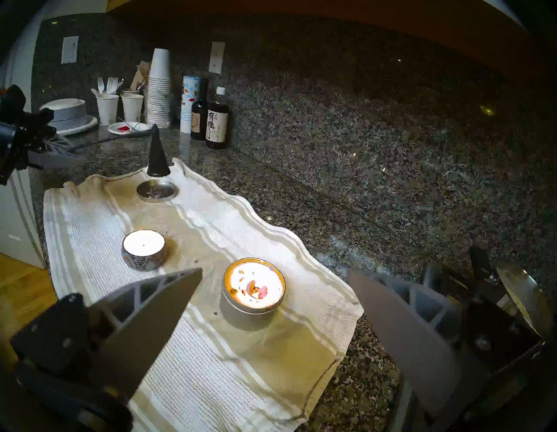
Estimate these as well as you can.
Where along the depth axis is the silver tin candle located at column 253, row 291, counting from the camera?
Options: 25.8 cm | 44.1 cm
25.8 cm
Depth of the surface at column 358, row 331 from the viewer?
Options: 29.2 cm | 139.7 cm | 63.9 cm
29.2 cm
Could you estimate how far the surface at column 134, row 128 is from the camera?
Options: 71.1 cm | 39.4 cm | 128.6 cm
71.1 cm
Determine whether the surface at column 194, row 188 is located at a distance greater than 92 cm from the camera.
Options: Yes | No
No
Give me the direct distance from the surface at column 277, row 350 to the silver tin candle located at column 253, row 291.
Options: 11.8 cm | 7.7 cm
7.7 cm
